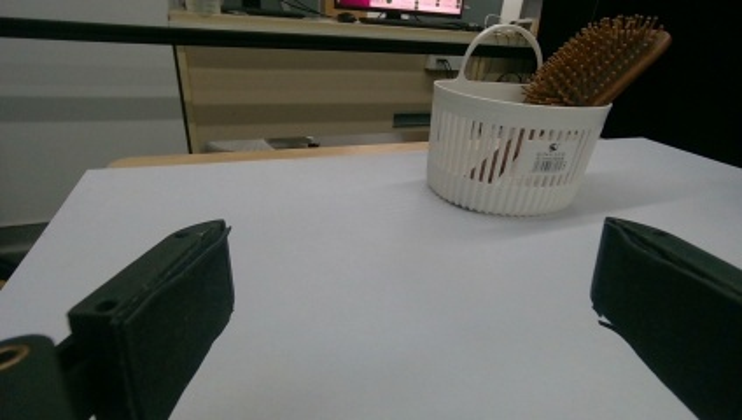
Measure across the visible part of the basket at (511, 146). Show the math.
Actual size: about 14.3 cm
Opposite edges: (434, 94), (588, 155)
Apparent size = sqrt((588 - 434)^2 + (155 - 94)^2) = 166 px
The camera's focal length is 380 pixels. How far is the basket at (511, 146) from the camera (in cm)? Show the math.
Distance from the camera = focal length * actual size / apparent size = 380 * 14.3 / 166 = 32.7 cm
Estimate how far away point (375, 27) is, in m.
1.417
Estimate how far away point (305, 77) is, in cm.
140.2
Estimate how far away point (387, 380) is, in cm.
18.1
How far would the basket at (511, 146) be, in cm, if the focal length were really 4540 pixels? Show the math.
Distance from the camera = focal length * actual size / apparent size = 4540 * 14.3 / 166 = 391.1 cm
